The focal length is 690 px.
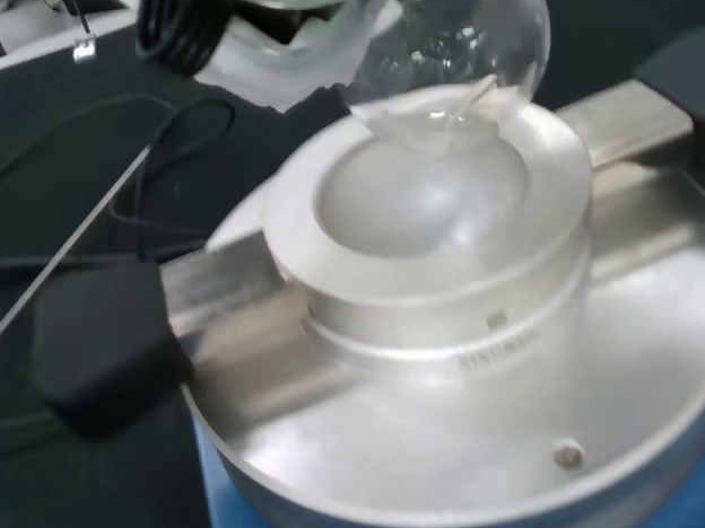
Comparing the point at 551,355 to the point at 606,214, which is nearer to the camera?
the point at 551,355

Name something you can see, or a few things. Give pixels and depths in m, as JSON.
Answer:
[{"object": "metal block", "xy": [427, 235], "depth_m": 0.167}]

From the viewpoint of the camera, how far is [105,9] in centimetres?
280.7

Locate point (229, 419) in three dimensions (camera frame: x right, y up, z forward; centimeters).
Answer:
(-2.8, -3.6, 16.1)

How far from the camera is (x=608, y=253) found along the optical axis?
0.17 metres

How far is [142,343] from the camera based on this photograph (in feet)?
0.49

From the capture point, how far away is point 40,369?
0.490 feet

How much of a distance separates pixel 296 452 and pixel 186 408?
151 millimetres

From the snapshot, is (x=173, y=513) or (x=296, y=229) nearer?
(x=296, y=229)

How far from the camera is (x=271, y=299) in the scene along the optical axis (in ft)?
0.52

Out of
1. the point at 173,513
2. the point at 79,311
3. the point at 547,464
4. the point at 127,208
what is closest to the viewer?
the point at 547,464

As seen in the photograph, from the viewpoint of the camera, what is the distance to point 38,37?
2.75 meters

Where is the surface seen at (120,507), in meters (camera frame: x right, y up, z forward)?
(-0.087, -0.092, 0.262)

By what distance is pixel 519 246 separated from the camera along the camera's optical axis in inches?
5.66

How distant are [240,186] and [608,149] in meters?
0.26

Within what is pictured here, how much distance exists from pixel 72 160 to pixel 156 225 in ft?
0.38

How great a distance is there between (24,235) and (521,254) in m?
0.35

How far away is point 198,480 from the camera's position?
26.3 cm
